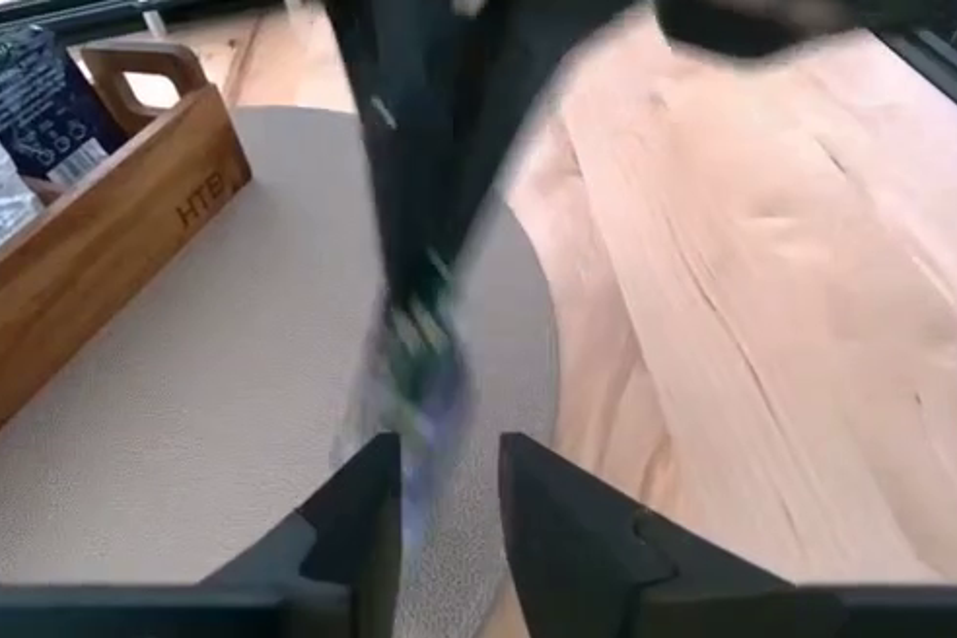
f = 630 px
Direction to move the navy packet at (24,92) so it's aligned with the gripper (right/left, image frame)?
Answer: Right
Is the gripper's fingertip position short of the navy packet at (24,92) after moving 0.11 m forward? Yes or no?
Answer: Yes
